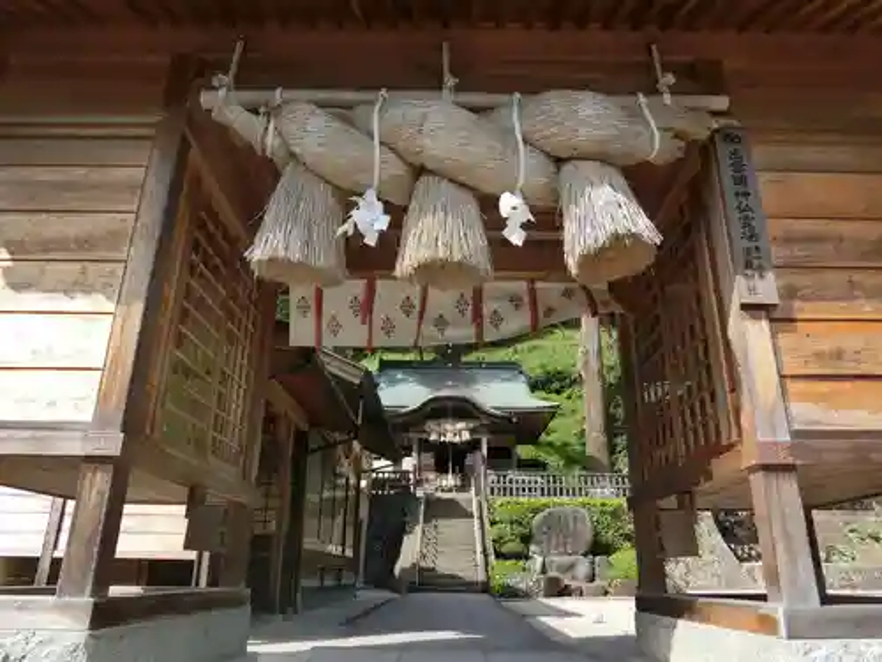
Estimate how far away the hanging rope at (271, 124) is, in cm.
330.5
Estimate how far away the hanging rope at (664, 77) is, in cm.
354.0
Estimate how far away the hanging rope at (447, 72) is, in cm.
346.9
